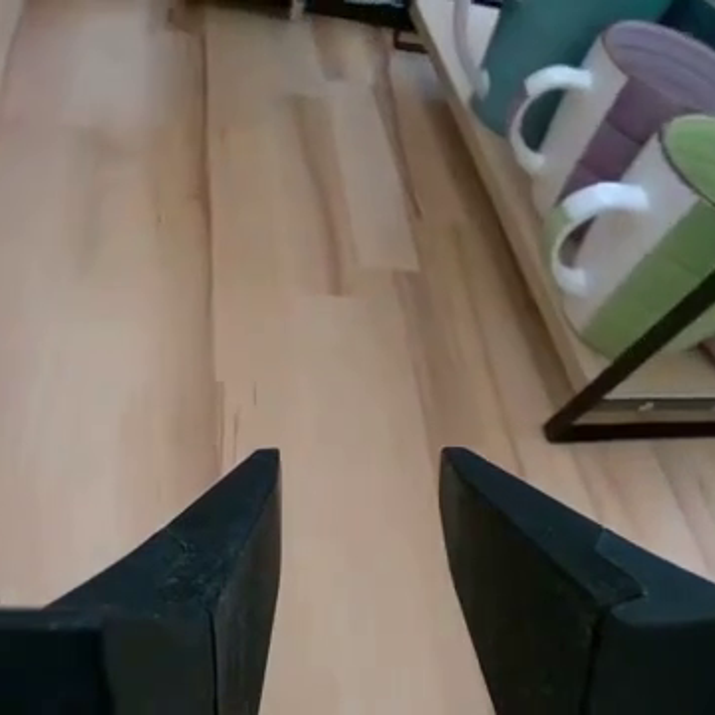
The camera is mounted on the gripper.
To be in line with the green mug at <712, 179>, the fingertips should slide 166 mm to the right.
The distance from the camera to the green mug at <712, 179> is 279 mm.
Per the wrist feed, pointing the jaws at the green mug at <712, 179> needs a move up.
